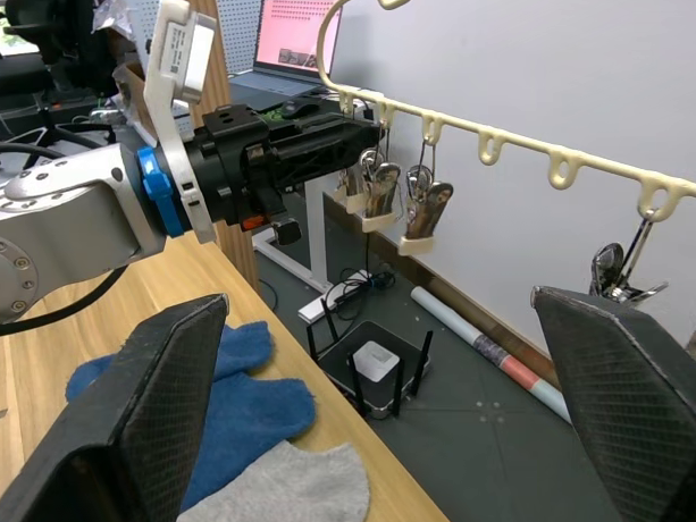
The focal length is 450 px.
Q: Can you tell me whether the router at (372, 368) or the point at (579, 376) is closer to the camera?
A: Of the router at (372, 368) and the point at (579, 376), the shallower in depth is the point at (579, 376).
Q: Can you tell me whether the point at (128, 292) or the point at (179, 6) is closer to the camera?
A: Of the point at (128, 292) and the point at (179, 6), the shallower in depth is the point at (179, 6).
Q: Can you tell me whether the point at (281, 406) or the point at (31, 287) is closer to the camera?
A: Of the point at (281, 406) and the point at (31, 287), the shallower in depth is the point at (31, 287).
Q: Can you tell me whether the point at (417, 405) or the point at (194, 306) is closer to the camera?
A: Of the point at (417, 405) and the point at (194, 306), the shallower in depth is the point at (194, 306).
